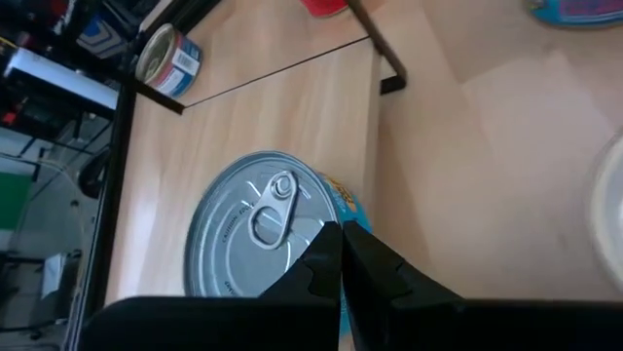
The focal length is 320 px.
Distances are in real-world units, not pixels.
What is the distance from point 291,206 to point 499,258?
0.100m

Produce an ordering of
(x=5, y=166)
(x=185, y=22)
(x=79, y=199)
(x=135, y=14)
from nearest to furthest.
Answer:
(x=185, y=22) → (x=135, y=14) → (x=79, y=199) → (x=5, y=166)

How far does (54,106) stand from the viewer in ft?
10.801

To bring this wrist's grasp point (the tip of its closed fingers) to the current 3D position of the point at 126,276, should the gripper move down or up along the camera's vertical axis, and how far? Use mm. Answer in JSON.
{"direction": "down", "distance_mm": 90}

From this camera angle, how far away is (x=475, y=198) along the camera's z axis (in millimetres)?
159

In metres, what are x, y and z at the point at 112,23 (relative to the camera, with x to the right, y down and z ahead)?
(-1.659, -1.269, 2.564)

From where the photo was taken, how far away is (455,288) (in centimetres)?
15.2

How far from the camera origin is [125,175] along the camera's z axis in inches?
17.07

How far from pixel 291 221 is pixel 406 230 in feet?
0.252

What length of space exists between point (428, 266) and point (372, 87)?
0.098 meters

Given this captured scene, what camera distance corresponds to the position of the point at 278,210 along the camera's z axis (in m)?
0.132

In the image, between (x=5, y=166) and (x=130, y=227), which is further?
(x=5, y=166)

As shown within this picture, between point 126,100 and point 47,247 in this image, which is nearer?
point 126,100

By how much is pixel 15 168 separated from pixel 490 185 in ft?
15.923

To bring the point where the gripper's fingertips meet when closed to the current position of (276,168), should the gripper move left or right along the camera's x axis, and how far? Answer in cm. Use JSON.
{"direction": "left", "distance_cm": 2.6}

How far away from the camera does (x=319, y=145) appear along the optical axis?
0.174m

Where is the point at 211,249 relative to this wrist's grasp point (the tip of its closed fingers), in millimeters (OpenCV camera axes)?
(-58, 14, 38)

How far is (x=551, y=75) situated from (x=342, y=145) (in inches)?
4.28

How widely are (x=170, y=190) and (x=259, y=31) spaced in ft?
0.629

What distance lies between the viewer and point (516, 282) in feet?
0.453

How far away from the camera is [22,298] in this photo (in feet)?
8.493

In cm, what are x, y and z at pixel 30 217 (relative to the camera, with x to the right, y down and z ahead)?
(-314.8, 43.7, 346.3)

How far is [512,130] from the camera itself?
158mm

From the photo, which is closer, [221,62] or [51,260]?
[221,62]

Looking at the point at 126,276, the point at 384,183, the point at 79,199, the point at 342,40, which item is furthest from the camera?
the point at 79,199

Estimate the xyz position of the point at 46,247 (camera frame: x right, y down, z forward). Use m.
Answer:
(-2.489, 0.637, 2.897)

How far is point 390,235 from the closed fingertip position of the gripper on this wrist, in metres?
0.079
